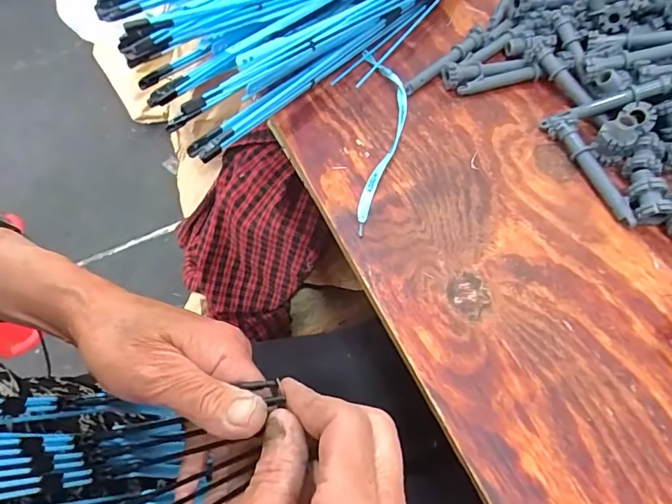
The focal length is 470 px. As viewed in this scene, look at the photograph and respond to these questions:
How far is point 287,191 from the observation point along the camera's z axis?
26.14 inches

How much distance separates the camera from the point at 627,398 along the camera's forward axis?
29.0 centimetres

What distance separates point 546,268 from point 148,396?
0.872 ft

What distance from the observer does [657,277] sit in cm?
32.9

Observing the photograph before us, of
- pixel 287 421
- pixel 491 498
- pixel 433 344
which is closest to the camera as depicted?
pixel 287 421

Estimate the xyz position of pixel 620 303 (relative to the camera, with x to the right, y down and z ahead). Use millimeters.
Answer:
(188, 34, 319)

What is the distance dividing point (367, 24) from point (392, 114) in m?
0.10

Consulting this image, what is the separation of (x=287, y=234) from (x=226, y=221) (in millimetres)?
115

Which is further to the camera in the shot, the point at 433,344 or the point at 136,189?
the point at 136,189

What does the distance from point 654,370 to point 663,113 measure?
19.3 cm

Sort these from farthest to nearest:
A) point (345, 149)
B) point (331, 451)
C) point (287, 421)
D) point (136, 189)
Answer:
1. point (136, 189)
2. point (345, 149)
3. point (287, 421)
4. point (331, 451)

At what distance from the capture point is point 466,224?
34.9 cm

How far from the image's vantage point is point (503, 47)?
430 mm

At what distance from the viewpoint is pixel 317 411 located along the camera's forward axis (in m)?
0.21

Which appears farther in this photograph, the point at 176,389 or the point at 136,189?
the point at 136,189

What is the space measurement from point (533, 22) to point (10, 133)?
1.78 m

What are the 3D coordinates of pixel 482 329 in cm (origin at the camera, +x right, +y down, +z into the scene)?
(9.5, 5.0, 31.0)

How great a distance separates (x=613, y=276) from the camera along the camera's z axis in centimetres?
32.9

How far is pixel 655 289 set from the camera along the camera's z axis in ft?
1.06

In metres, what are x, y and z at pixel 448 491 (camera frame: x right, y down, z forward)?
(0.114, 0.244, 0.488)

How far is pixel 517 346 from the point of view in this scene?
0.997ft

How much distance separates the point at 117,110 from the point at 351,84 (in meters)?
1.36
